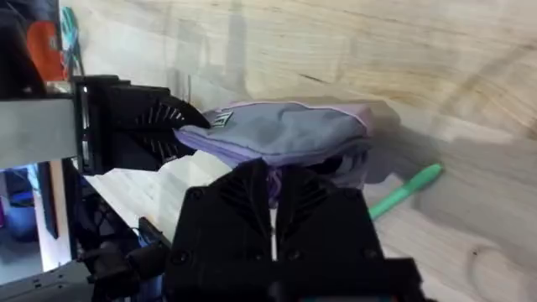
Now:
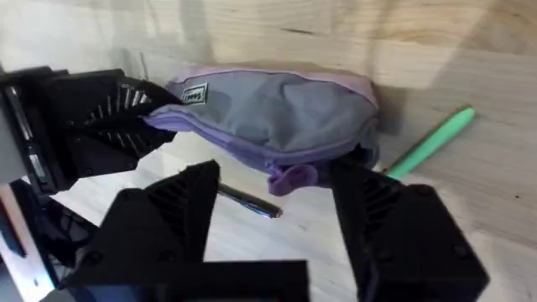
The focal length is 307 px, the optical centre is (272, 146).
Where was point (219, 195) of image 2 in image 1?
hidden
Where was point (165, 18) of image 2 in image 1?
[213, 52]
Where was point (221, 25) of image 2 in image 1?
[254, 64]
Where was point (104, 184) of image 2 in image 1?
[135, 180]
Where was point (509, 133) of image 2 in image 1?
[470, 192]
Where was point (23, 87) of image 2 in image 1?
[92, 88]
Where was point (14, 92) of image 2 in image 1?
[85, 91]
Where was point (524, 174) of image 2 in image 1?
[482, 233]
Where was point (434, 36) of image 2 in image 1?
[414, 99]
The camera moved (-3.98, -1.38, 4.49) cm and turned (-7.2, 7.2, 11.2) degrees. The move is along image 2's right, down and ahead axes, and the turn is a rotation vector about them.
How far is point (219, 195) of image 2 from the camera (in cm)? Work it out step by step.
Match in image 1: hidden, so can't triangulate
Estimated depth: about 40.8 cm
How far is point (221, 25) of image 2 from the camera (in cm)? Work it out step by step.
Match in image 1: (254, 64)
Lens distortion: small
Corrected for the turn = (254, 64) rotated by (7.2, -7.2, -11.2) degrees = (193, 29)
Parallax in x = 193 - 221 = -28 px
Pixels from centre = 193 - 272 = -79 px
Depth = (focal length * move right - pixels from centre * move ahead) / parallax = (307 * (-3.98) - (-79) * 4.49) / (-28) = (-1221.86 - (-354.71)) / (-28) = -867.15 / (-28) = 31.0 cm
